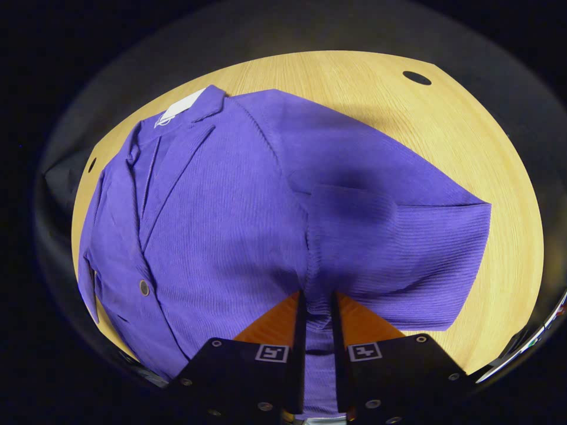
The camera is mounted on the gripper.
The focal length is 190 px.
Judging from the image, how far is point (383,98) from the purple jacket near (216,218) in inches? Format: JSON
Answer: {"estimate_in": 10.2}
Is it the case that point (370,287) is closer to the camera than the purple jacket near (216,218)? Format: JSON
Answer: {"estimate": true}
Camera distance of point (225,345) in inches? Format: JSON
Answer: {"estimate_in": 2.6}
